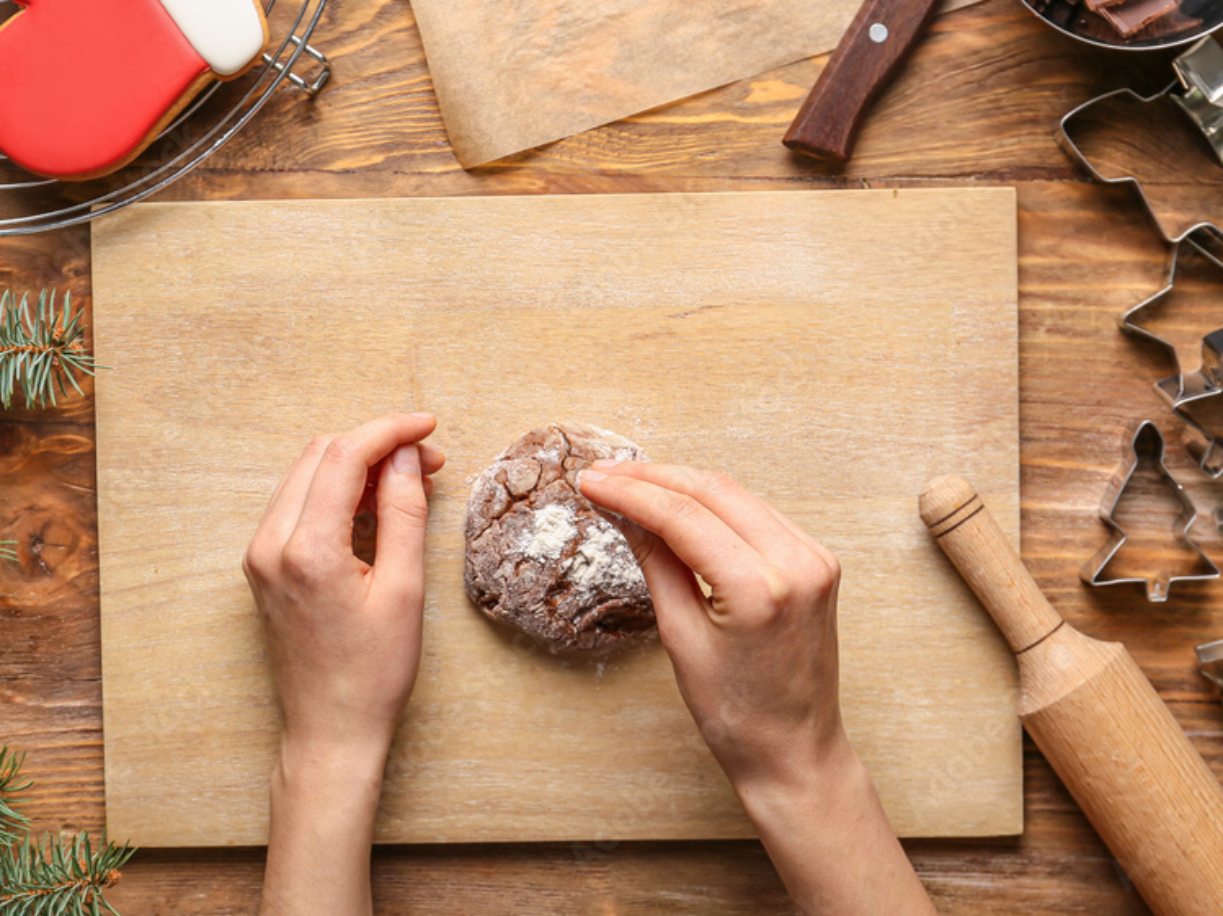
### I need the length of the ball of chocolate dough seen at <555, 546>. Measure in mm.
92

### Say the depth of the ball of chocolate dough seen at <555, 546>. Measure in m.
0.474

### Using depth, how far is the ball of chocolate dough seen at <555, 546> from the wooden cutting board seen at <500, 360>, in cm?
8.4

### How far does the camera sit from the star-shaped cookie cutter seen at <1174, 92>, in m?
0.491

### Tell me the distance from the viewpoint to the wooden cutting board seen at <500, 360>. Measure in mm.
496

